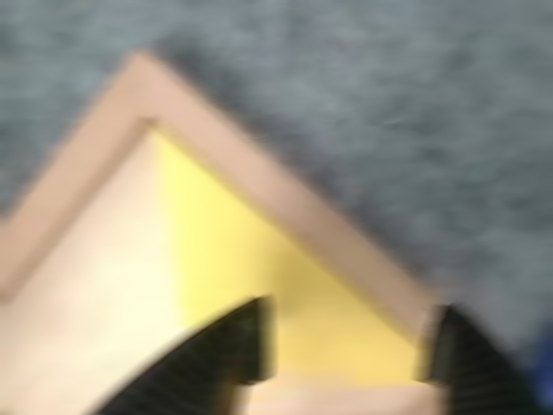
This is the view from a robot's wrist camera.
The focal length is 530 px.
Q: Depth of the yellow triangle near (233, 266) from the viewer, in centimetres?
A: Estimated at 12.3 cm.
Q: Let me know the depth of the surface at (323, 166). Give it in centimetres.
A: Roughly 12.4 cm.
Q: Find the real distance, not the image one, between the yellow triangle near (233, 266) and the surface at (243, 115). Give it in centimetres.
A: It's about 3.4 cm.
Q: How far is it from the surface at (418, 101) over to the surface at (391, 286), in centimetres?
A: My estimate is 4.2 cm.
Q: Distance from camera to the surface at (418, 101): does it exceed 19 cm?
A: Nope
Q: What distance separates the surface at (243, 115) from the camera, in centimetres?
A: It's about 12.1 cm away.
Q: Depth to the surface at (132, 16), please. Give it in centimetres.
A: Roughly 11.6 cm from the viewpoint.
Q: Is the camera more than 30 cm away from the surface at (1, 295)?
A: Nope
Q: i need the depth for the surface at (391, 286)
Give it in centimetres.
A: It's about 12.2 cm away.
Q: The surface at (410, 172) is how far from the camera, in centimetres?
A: It's 12.3 cm away.
